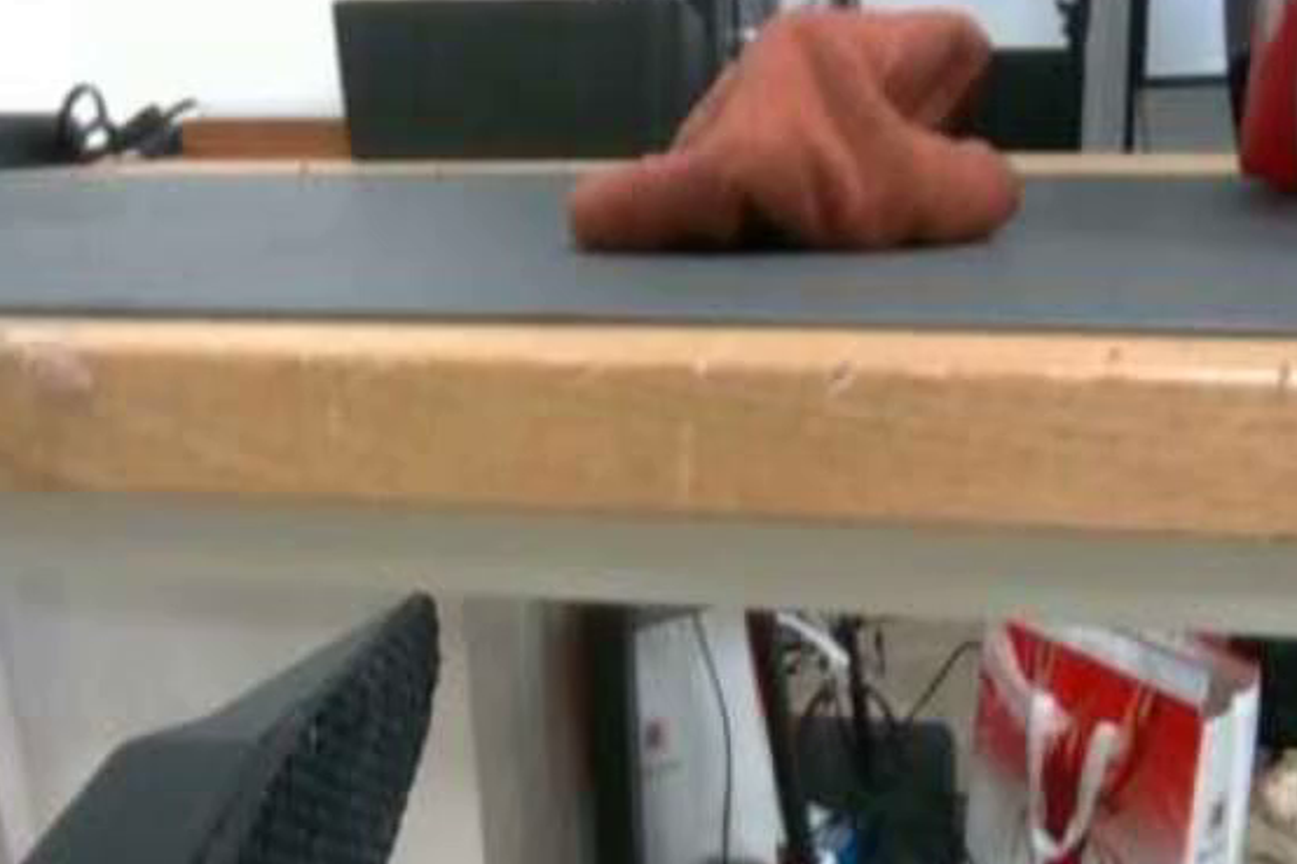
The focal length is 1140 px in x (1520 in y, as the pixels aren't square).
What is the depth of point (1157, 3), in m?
2.529
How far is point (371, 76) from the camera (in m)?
0.750
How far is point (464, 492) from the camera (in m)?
0.211
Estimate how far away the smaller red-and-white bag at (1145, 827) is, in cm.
132.9
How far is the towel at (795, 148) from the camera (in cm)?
28.4
